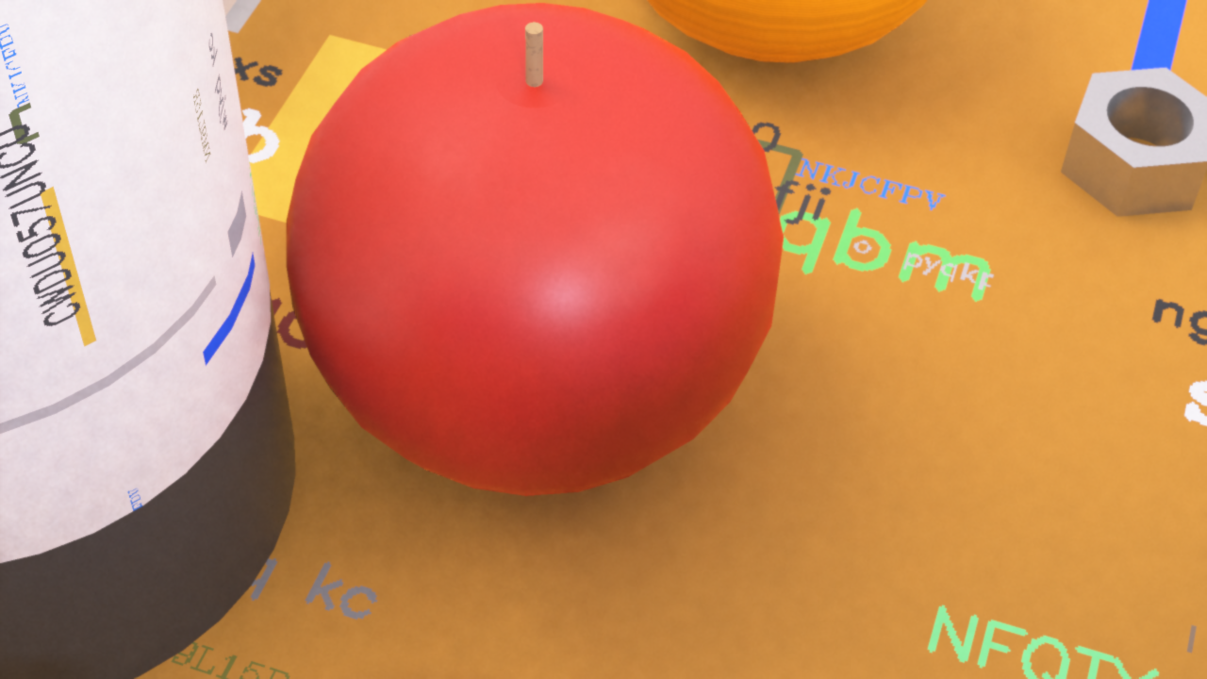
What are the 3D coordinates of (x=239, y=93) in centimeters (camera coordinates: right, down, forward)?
(-7.2, -4.9, 38.6)

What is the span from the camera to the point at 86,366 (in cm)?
24.8

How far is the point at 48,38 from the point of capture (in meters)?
0.211

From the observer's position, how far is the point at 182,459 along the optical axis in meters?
0.275

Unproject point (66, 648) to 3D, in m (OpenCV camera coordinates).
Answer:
(-0.080, 0.046, 0.288)

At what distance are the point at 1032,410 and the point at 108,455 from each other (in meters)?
0.162

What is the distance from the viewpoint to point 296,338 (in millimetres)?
346

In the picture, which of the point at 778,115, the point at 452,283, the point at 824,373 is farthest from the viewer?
the point at 778,115

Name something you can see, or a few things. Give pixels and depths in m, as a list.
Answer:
- nut (1129, 163): 0.360 m

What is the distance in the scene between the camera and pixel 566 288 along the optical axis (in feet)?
0.899

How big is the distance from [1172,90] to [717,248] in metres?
0.133

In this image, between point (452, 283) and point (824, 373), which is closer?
point (452, 283)

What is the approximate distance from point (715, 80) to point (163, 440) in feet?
0.334

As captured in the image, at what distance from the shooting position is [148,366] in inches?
10.12

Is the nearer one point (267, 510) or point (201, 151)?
point (201, 151)

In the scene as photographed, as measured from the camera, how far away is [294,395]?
1.108 feet

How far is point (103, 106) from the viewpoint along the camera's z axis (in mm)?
224
